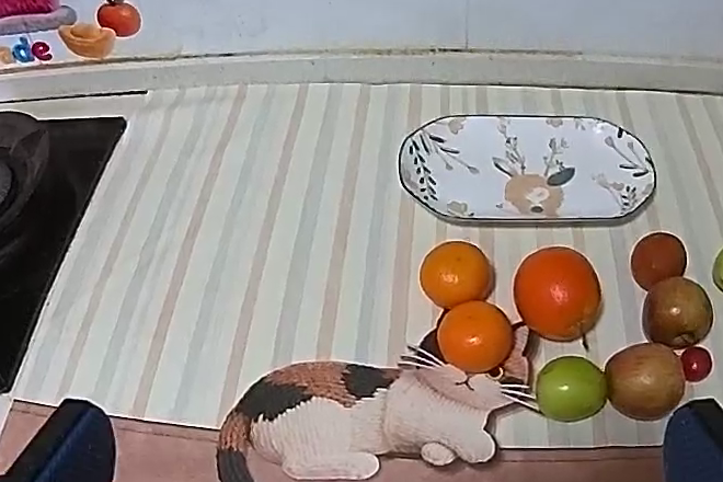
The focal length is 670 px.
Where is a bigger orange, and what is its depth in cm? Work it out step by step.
Position in the image: (554, 282)
Opposite edges: (557, 247), (557, 340)
Size in pixels = 340 - 247 = 93 px
Real size: about 8.0 cm
Depth = focal length * real size / size in pixels = 670 * 8.0 / 93 = 57.6 cm
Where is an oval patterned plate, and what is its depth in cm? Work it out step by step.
Position in the image: (463, 168)
Opposite edges: (399, 167), (653, 170)
Size in pixels = sqrt((653 - 399)^2 + (170 - 167)^2) = 254 px
Real size: about 27.6 cm
Depth = focal length * real size / size in pixels = 670 * 27.6 / 254 = 72.8 cm
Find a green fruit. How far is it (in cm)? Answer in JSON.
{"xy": [566, 390], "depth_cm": 50.5}
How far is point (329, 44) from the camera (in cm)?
81.8
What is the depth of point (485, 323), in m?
0.550
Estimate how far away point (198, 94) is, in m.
0.847
